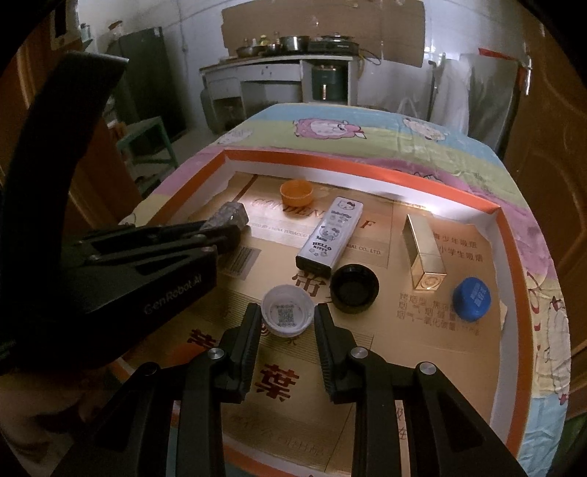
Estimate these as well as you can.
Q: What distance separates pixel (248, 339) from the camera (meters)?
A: 0.089m
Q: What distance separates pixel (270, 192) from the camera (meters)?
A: 0.218m
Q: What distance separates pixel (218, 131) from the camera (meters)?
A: 1.882m
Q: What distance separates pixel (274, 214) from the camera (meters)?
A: 0.196m
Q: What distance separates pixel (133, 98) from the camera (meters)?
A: 1.498m
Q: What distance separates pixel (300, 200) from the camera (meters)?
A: 0.193m
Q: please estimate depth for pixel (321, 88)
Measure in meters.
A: 1.286m
